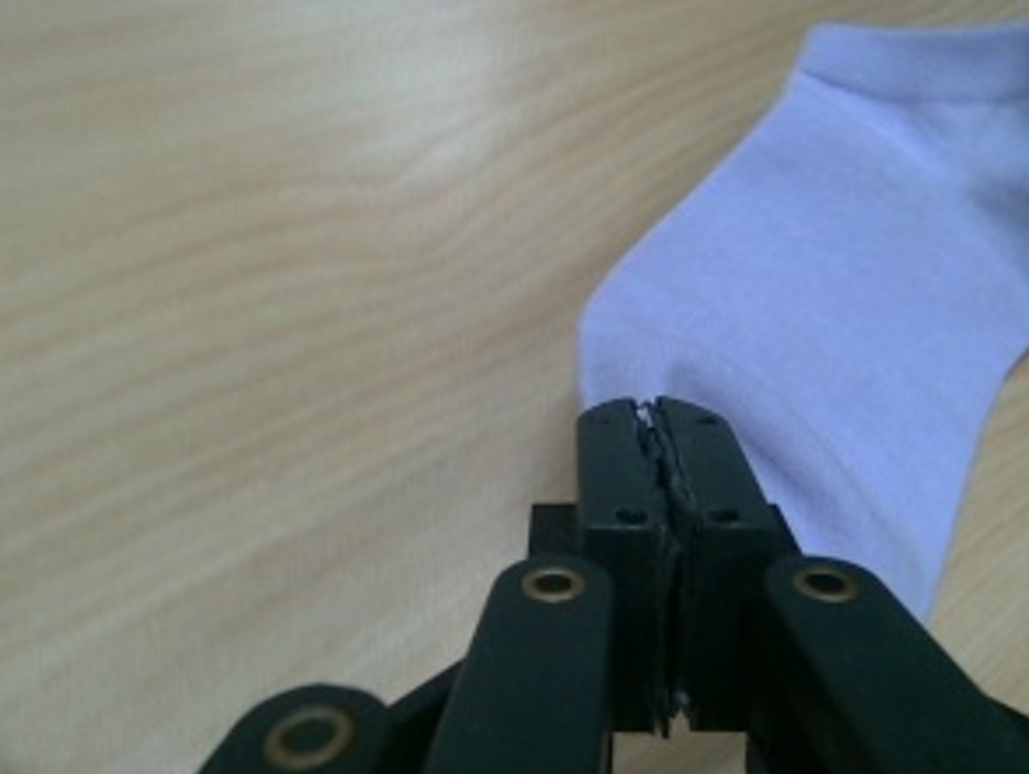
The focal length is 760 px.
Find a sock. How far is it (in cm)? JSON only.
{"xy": [831, 302], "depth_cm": 17.7}
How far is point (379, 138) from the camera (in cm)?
19.1
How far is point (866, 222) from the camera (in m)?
0.189
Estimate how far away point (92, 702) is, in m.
0.116
